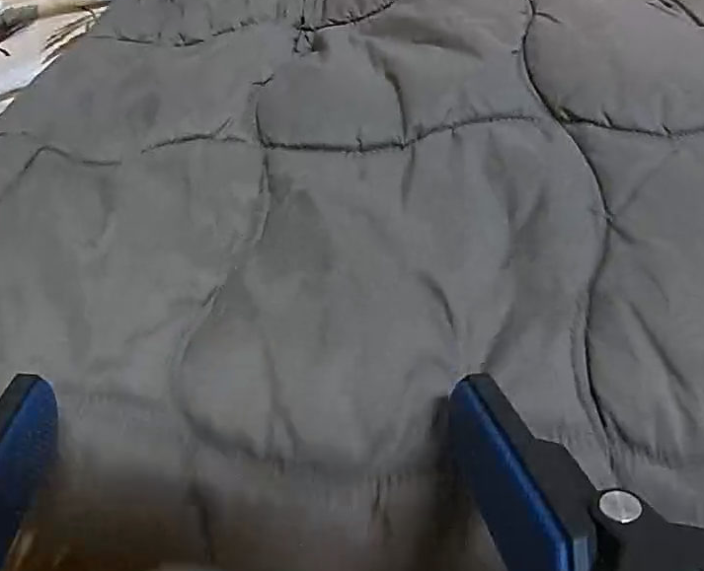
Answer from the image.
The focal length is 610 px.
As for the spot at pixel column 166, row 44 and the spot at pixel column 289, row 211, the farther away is the spot at pixel column 166, row 44.
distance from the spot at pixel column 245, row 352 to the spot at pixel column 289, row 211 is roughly 0.041 metres
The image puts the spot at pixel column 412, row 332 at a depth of 0.136 metres.
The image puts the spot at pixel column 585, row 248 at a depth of 0.144 metres.
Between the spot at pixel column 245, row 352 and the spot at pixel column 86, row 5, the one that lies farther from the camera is the spot at pixel column 86, row 5.
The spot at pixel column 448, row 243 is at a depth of 0.147 metres.
